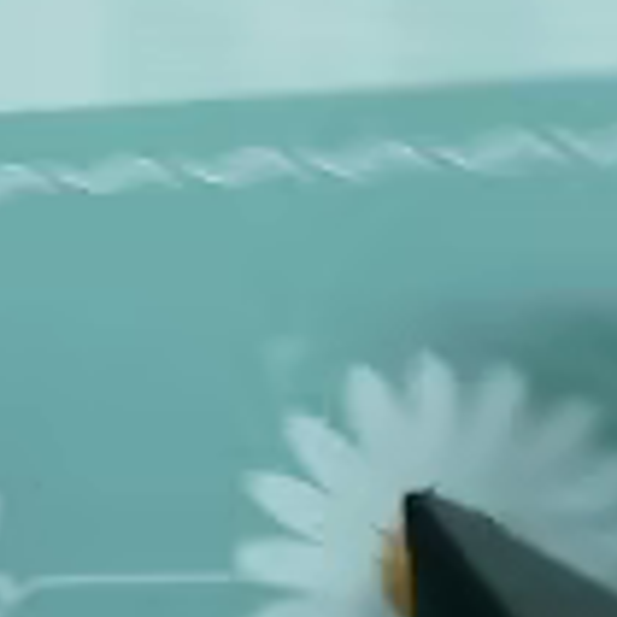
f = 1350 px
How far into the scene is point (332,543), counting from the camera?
0.402 metres.
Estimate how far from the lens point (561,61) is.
0.387 metres.
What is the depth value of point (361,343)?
0.395 metres.
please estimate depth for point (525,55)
0.386 metres.
